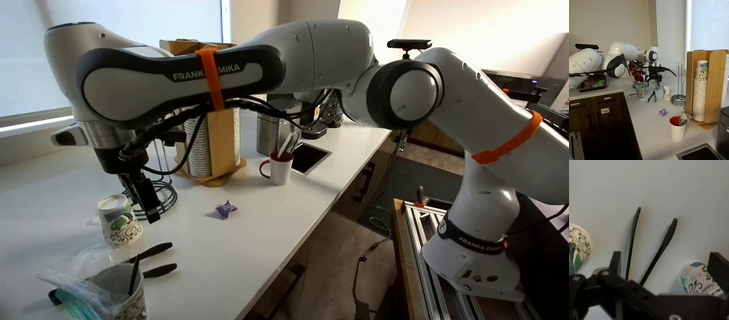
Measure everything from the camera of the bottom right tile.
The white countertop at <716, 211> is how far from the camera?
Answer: 32.7 cm.
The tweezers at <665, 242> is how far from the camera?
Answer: 30.8 cm.
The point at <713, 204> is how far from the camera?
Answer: 32.2 cm.
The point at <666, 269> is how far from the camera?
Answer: 34.1 cm.
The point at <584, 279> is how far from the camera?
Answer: 10.5 cm.
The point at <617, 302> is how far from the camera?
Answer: 9.5 cm.
